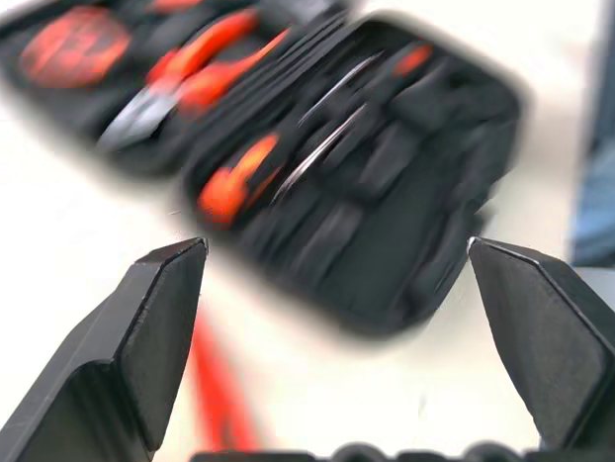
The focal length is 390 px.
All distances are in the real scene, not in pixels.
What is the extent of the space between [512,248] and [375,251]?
4.91 inches

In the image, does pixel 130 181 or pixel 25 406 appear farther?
pixel 130 181

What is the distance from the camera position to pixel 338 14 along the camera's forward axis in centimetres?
29.5

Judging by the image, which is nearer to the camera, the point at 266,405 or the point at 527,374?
the point at 527,374

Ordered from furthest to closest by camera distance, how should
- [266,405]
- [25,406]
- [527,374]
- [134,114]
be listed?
[134,114] > [266,405] > [527,374] > [25,406]

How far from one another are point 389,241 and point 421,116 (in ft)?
0.321

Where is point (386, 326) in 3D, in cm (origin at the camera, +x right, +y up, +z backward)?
(3.6, -4.4, -17.9)

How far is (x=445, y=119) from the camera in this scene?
26.4cm

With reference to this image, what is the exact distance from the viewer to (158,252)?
3.49 inches

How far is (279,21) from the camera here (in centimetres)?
27.7

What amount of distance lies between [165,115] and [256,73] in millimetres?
62

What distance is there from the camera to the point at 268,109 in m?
0.229

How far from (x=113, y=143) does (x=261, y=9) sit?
15.7 centimetres

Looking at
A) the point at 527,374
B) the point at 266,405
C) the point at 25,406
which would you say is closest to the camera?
the point at 25,406

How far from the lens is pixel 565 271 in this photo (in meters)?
0.073

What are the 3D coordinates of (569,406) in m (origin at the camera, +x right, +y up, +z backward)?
(0.044, -0.029, -0.064)

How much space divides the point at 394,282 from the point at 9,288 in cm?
18.5

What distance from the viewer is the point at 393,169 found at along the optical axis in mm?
225

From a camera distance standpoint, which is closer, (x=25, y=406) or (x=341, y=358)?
(x=25, y=406)

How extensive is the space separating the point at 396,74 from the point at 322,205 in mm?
125

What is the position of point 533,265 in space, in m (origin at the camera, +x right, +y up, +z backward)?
(0.045, -0.007, -0.076)

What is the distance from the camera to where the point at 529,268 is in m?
0.077

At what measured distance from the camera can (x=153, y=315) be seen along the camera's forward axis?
6.8 centimetres
